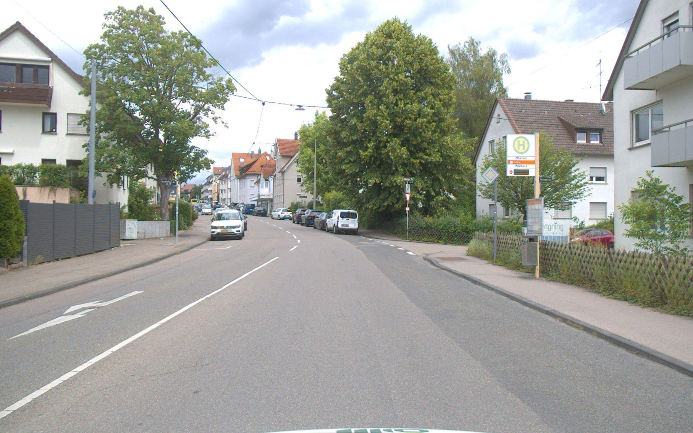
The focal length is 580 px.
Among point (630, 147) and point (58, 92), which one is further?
point (58, 92)

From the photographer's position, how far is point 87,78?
33283 millimetres

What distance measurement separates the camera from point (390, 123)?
142 ft

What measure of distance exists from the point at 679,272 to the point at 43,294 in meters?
12.3

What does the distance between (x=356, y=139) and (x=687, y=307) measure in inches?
1376

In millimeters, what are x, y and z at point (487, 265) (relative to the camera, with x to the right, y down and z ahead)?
(4135, 1530, 17746)

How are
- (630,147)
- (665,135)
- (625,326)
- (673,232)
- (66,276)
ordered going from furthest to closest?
(630,147) → (665,135) → (673,232) → (66,276) → (625,326)

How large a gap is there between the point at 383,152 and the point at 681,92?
80.1 feet

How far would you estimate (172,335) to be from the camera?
24.8ft

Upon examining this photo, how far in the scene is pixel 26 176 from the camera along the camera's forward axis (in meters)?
31.3

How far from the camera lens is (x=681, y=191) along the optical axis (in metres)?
19.1

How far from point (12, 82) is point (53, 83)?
6176 millimetres

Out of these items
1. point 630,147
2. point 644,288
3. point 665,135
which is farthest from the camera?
point 630,147

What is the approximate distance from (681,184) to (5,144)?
1399 inches

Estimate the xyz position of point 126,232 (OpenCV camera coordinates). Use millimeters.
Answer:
(-12304, 992, 31782)

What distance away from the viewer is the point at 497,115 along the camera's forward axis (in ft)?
170

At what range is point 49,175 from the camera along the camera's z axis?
104 ft

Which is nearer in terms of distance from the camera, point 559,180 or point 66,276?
point 66,276

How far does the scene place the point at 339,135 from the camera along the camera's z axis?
150 feet

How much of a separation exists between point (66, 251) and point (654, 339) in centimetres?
1891

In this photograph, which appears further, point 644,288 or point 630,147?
point 630,147

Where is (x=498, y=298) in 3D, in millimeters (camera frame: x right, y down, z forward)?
(2794, 1547, 11090)

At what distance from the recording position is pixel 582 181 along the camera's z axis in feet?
157
